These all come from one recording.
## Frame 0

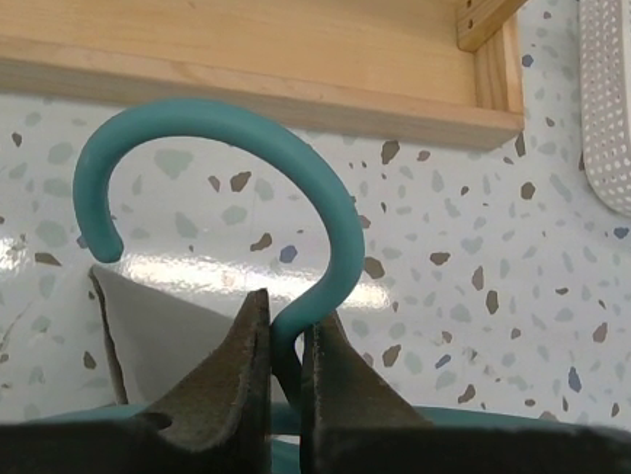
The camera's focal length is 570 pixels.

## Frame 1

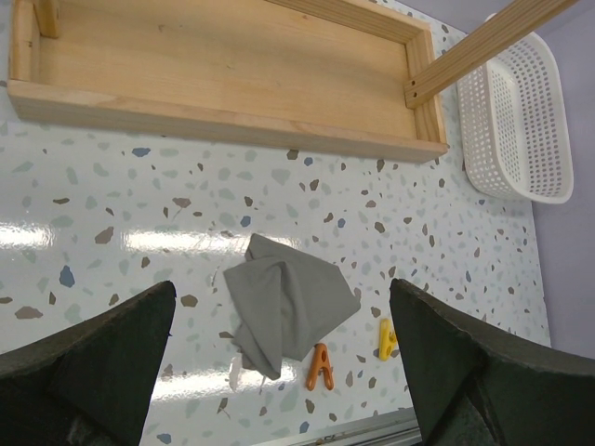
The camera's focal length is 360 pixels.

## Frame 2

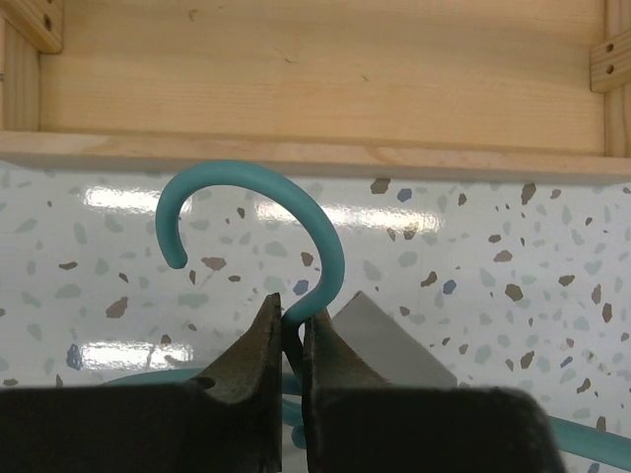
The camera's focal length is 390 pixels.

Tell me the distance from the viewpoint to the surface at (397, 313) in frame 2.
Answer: 36.7 centimeters
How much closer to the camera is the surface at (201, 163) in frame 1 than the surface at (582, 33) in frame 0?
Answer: 11.7 centimeters
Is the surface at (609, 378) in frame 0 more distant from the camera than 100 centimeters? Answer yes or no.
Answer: no
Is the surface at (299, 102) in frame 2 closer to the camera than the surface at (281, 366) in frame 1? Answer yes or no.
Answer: yes
